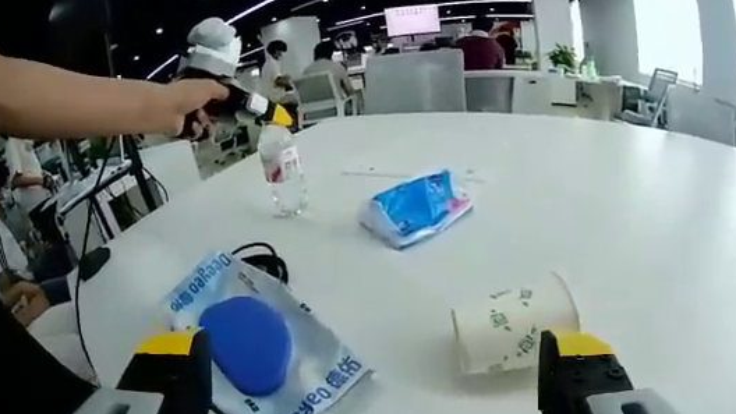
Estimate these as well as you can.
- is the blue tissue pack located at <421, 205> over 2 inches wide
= yep
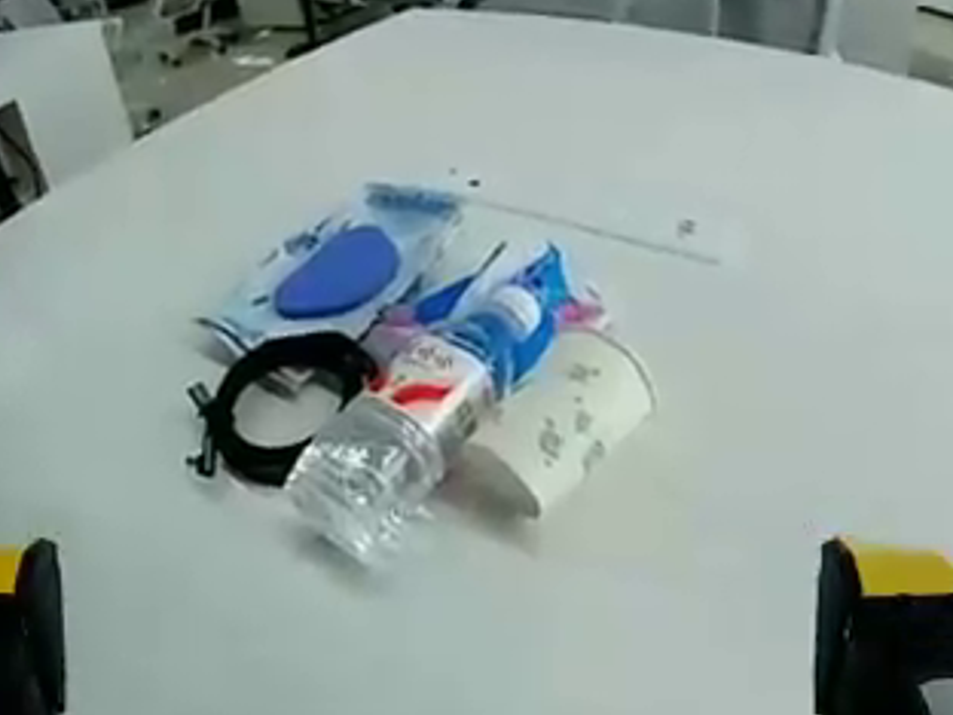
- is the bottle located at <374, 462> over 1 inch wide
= yep
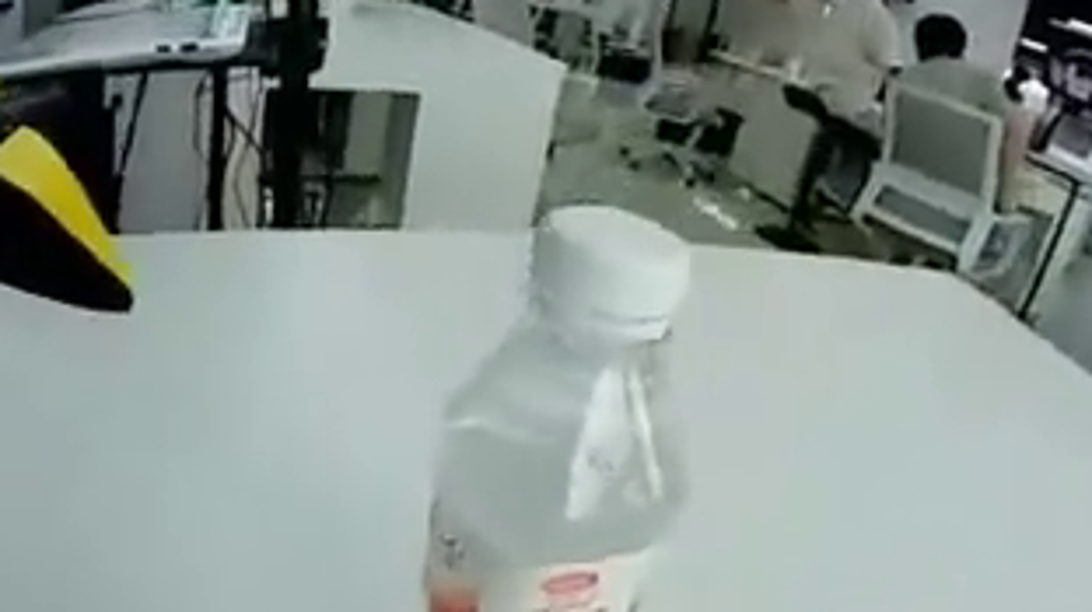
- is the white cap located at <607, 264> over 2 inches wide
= nope
